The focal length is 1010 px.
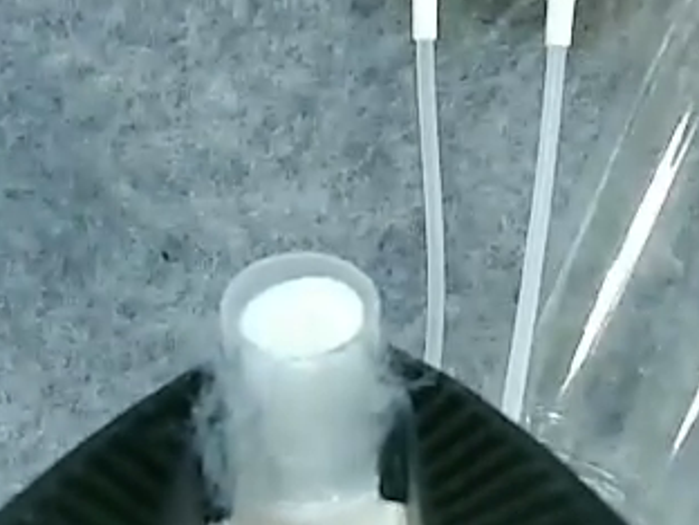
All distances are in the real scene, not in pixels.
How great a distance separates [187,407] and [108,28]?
0.290ft

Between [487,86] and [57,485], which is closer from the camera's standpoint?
[57,485]

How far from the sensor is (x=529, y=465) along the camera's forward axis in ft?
0.360

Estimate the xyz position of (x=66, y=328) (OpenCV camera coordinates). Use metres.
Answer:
(-0.055, 0.013, 0.194)

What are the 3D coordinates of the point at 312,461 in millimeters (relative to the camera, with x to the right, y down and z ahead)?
(-5, 24, 124)

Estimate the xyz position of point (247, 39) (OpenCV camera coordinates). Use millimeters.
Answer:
(-19, -41, 183)

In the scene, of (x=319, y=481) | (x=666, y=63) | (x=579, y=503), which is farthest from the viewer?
(x=666, y=63)

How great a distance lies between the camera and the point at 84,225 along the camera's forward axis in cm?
19.0

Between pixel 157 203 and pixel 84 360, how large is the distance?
0.113ft

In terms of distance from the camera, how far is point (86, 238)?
191mm

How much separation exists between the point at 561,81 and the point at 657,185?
1.00 inches

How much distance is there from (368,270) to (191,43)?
5.3cm

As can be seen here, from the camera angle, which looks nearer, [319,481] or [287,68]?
[319,481]

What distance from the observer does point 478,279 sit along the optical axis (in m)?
0.189

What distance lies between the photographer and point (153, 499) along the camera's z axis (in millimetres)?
107

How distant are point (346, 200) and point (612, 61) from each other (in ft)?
0.174

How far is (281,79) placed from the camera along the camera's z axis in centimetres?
18.4

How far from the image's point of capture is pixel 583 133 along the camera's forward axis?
183 mm

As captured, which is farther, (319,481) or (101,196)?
(101,196)

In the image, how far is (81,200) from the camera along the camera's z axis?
7.46 inches

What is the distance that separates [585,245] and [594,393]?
0.092ft

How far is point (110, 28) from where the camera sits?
183mm

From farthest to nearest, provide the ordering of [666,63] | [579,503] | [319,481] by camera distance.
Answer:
[666,63] → [319,481] → [579,503]
